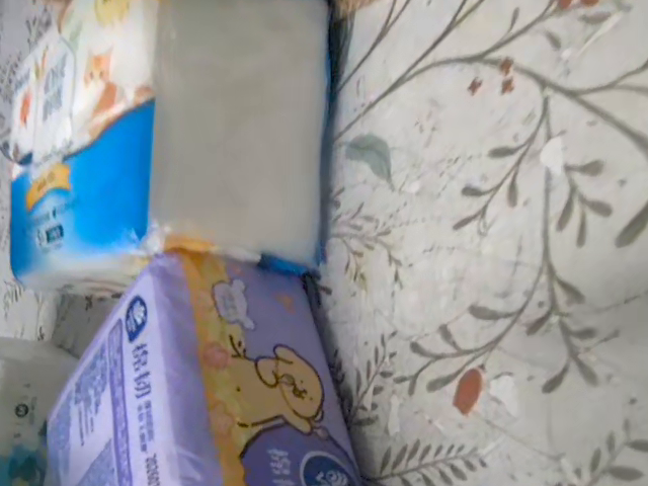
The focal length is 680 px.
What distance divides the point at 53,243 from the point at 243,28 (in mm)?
88

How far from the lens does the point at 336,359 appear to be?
0.206 m

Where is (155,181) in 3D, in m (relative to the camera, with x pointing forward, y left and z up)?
(0.184, 0.045, 0.014)

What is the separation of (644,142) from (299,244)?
102mm

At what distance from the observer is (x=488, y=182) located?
0.571ft

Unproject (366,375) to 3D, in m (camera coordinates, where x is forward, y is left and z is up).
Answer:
(0.195, -0.012, -0.037)

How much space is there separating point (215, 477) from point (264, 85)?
11.1 cm

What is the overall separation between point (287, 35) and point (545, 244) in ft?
0.341

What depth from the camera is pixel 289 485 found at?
16.0cm

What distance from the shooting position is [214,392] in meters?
0.165

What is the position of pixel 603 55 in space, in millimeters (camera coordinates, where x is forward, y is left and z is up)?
(157, -61, 37)

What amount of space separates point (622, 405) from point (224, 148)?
0.401ft

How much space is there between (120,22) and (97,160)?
0.116 ft

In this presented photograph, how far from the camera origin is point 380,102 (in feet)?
0.702

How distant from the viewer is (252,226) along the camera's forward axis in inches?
7.93

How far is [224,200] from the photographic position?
0.197m

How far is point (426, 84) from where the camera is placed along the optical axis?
199 mm

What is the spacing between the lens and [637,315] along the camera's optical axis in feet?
0.450
